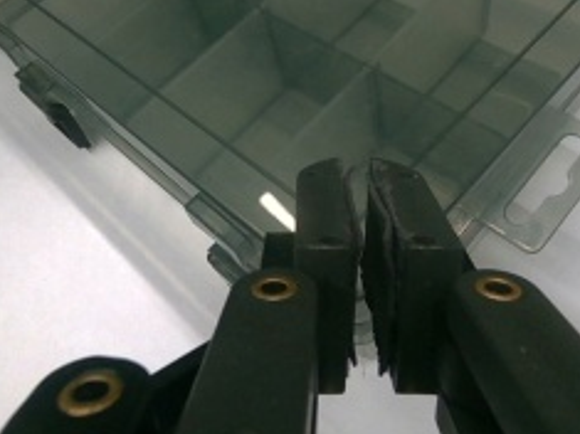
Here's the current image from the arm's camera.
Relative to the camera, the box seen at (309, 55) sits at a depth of 0.176 m.
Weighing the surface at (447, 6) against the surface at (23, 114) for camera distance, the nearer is the surface at (447, 6).
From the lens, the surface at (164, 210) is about 0.200 m away.
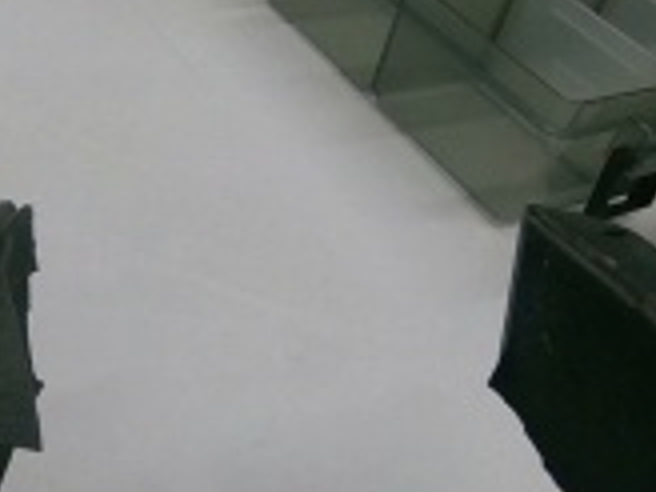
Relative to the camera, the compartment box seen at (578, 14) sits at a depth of 0.270 m.
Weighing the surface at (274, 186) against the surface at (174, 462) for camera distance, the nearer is the surface at (174, 462).
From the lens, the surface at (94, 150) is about 0.227 m away.
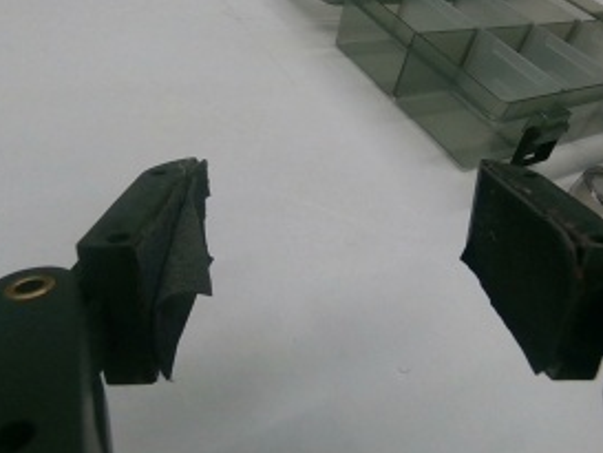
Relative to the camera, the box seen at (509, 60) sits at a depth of 0.248 m.
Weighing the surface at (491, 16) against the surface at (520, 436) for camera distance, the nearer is the surface at (520, 436).
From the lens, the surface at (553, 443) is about 0.152 m away.
